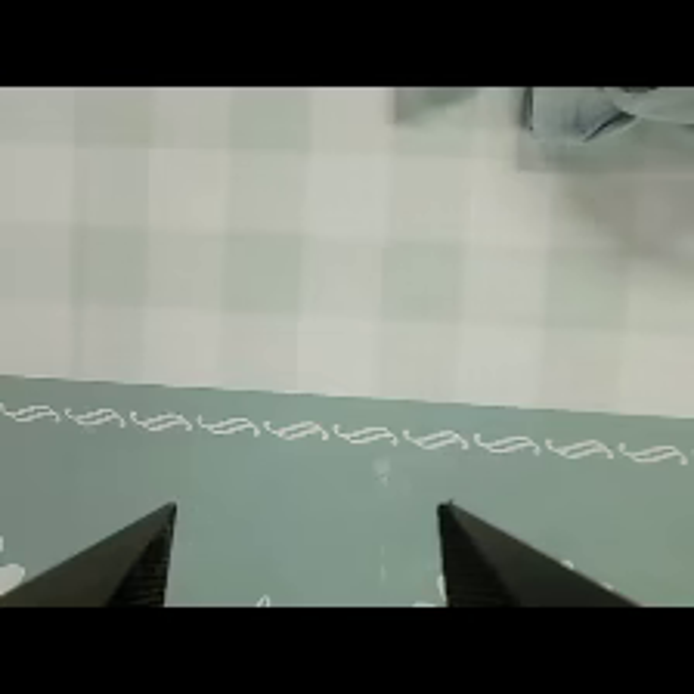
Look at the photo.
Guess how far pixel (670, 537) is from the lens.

approx. 35.7 cm

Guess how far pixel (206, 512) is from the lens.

approx. 37.5 cm

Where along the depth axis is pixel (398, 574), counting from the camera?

approx. 36.9 cm

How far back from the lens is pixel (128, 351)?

approx. 37.1 cm

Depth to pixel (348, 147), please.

approx. 35.2 cm

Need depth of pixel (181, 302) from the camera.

approx. 36.6 cm

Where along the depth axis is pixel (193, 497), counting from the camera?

approx. 37.5 cm

